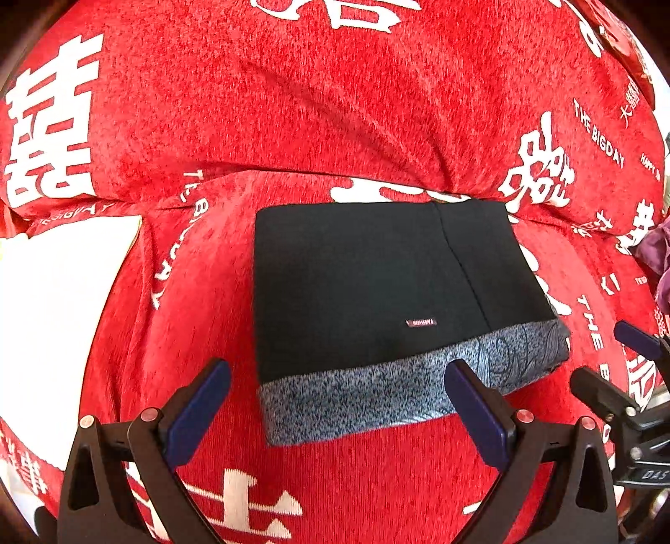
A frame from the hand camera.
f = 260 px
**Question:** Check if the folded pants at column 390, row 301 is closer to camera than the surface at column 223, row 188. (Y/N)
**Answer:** Y.

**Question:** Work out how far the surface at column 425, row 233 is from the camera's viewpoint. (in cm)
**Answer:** Around 22.1 centimetres.

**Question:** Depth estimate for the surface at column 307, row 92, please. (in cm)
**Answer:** Around 22.8 centimetres.

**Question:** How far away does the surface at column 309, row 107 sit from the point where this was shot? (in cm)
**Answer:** Around 24.7 centimetres.

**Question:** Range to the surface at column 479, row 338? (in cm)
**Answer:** Around 15.7 centimetres.

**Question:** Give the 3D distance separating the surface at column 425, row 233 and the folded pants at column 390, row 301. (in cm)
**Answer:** Around 8.4 centimetres.

